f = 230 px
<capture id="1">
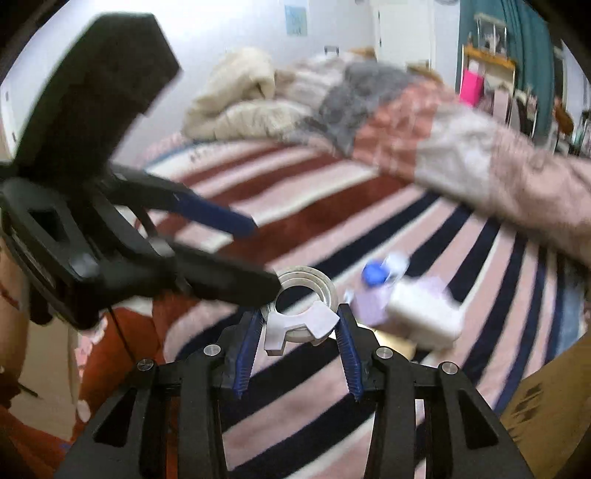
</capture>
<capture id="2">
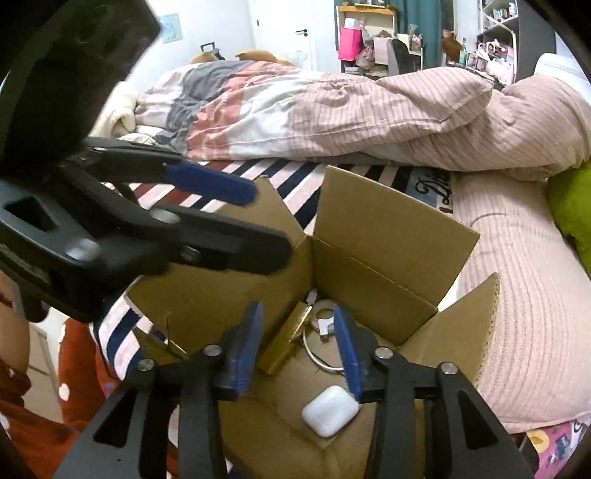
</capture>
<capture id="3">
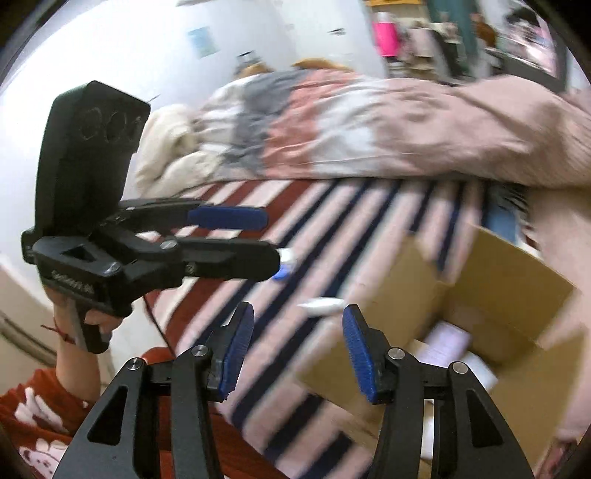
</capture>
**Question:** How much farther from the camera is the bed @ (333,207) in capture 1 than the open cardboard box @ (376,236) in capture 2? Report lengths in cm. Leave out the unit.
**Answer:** 19.1

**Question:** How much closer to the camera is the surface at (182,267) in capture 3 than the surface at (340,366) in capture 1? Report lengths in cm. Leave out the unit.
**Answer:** 9.0

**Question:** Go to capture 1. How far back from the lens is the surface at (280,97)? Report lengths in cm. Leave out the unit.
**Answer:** 61.2

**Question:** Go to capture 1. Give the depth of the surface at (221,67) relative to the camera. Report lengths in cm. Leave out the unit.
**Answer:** 53.8

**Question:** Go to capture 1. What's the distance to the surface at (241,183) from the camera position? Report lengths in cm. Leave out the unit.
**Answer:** 42.6

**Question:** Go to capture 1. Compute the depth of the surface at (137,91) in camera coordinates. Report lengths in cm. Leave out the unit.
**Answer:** 7.9

